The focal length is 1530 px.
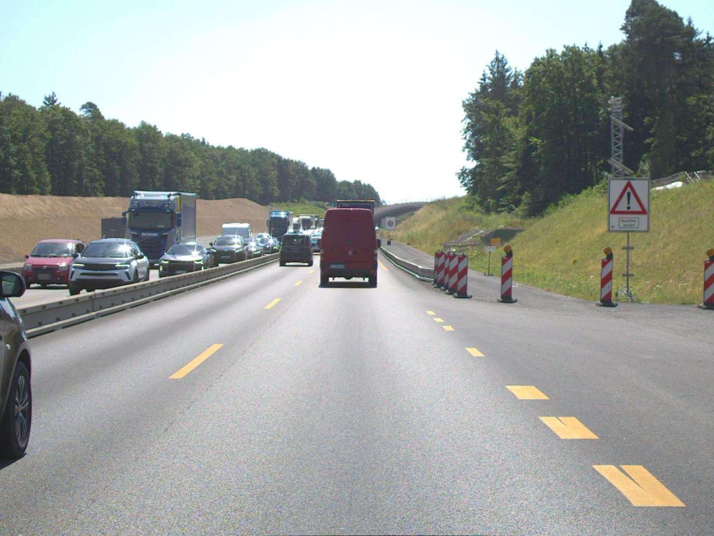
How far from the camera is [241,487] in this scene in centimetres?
965

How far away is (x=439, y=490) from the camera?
31.4 ft

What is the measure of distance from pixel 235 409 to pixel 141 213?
2536 inches

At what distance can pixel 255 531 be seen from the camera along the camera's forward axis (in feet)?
26.7

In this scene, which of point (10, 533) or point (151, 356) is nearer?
point (10, 533)

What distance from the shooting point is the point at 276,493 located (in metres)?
9.34

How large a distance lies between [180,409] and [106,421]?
106 centimetres

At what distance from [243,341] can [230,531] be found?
50.3ft

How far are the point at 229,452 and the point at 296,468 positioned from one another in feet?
2.94

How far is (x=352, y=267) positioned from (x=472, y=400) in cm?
3598

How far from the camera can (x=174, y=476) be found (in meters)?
10.1

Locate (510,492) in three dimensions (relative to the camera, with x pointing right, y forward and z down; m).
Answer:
(0.95, 9.46, 1.38)

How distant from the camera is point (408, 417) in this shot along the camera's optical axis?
13.4 m

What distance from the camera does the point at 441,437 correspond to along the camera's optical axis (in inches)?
479

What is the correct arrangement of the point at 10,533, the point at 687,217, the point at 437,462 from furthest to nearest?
the point at 687,217 > the point at 437,462 > the point at 10,533

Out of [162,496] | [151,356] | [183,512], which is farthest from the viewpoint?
[151,356]

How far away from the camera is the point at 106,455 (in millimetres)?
10939

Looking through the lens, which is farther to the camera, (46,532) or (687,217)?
(687,217)

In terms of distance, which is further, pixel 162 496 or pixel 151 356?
pixel 151 356

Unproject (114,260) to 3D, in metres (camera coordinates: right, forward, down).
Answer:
(-6.62, 41.79, -0.21)

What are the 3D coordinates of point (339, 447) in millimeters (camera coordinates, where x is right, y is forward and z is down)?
(-132, 11542, 1347)

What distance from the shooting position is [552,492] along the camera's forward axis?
31.9 ft

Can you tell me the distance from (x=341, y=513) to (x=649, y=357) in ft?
42.9
